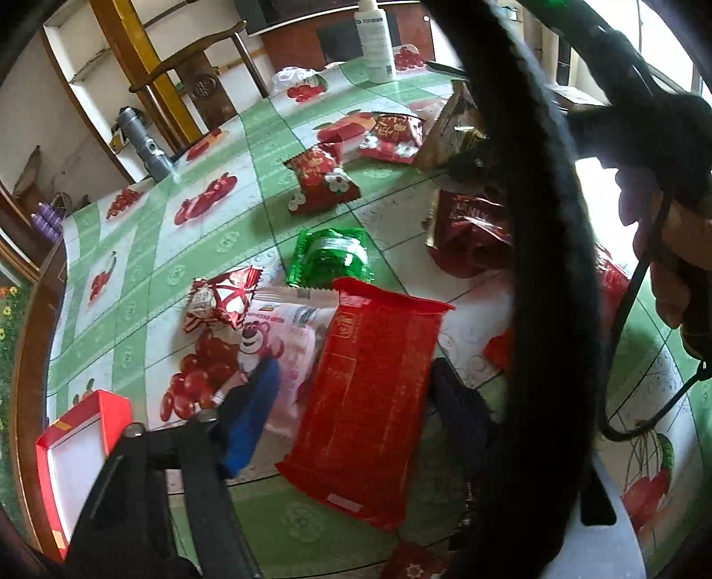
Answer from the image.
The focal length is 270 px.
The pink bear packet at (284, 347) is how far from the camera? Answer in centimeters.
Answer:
12.7 cm, roughly.
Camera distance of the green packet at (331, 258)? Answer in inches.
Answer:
Its depth is about 5.7 in.
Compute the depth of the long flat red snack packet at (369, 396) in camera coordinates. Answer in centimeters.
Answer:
Roughly 10.6 cm.
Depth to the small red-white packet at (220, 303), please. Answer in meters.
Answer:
I'd estimate 0.152 m.
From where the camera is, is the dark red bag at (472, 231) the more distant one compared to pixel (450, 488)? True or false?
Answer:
true
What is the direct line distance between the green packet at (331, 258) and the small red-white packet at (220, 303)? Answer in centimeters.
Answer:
Around 7.3 cm, point to point.
